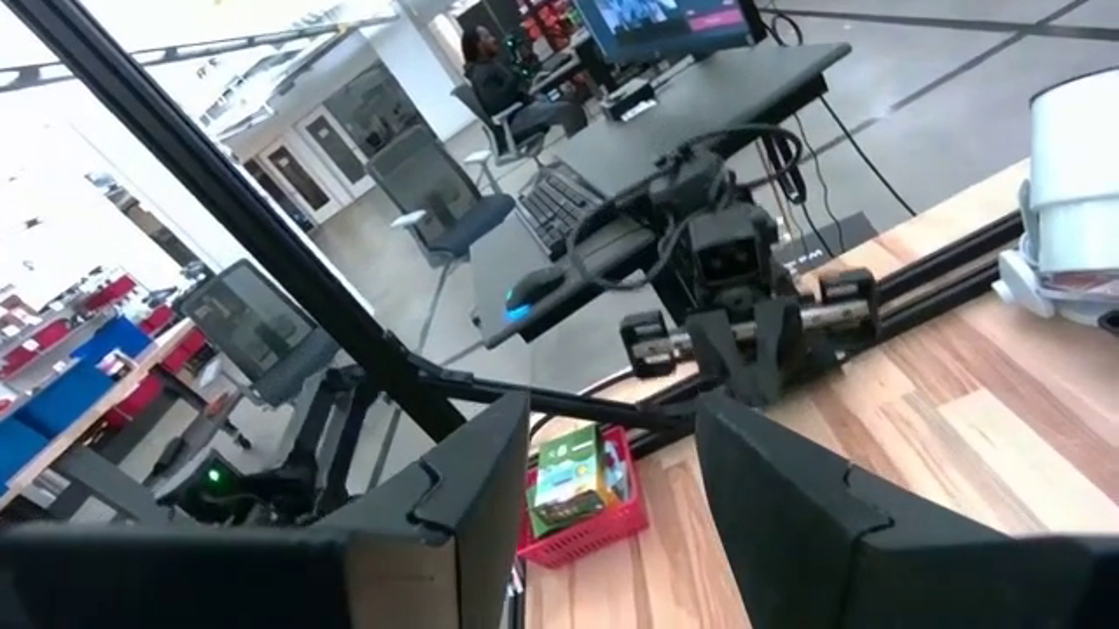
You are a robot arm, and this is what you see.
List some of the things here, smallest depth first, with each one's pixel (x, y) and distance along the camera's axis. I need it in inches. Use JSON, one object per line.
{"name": "white plastic container", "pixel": [1074, 177], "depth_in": 17.6}
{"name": "green yellow box", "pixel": [572, 484], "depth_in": 22.8}
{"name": "red plastic basket", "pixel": [619, 521], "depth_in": 22.9}
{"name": "gray desk", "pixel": [763, 84], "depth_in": 38.8}
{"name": "black computer mouse", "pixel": [537, 283], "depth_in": 39.7}
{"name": "black keyboard", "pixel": [558, 198], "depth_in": 51.2}
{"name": "blue storage bin", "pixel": [51, 411], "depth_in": 105.6}
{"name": "blue storage bin", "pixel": [121, 334], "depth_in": 127.7}
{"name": "black office chair", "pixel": [437, 201], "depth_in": 129.7}
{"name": "gray desk", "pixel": [574, 65], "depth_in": 132.6}
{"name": "red storage bin", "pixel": [194, 339], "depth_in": 142.2}
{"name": "black office chair", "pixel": [507, 147], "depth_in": 144.4}
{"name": "red storage bin", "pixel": [116, 290], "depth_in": 180.4}
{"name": "red storage bin", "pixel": [55, 331], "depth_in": 184.1}

